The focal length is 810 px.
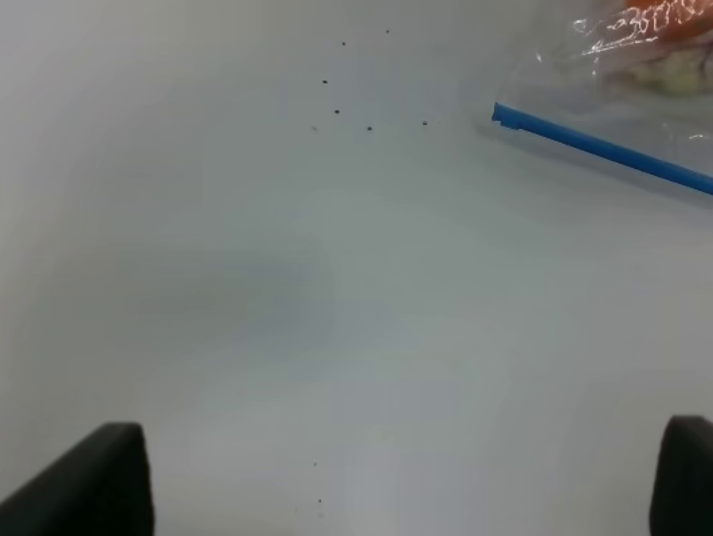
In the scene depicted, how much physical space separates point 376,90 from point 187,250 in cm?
16.4

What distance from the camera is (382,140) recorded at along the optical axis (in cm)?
49.8

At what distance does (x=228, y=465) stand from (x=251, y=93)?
0.247 m

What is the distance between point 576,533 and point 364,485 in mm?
96

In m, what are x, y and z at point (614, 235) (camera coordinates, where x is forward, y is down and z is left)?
(0.455, -0.018, -0.145)

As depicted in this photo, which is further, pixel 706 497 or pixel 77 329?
pixel 77 329

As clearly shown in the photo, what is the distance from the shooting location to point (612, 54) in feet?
1.771

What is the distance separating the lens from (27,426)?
39.3cm

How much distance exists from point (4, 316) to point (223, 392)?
0.410 ft

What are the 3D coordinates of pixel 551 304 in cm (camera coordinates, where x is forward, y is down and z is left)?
(42.9, 1.9, -10.3)

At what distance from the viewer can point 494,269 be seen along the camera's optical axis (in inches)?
17.42

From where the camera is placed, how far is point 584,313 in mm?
425

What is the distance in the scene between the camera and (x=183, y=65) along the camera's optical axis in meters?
0.535

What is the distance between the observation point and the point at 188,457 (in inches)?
15.04

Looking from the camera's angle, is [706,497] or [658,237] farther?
[658,237]

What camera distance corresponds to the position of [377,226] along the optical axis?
18.14 inches

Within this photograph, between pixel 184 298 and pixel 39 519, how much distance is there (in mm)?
346

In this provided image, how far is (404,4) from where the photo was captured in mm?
569

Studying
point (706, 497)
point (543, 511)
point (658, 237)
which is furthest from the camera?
point (658, 237)

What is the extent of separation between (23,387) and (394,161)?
0.776 feet

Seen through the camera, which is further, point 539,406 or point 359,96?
point 359,96

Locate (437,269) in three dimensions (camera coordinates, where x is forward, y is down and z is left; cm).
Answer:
(44.3, 0.1, -4.4)

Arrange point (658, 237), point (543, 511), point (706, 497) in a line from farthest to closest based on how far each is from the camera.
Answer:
point (658, 237) → point (543, 511) → point (706, 497)
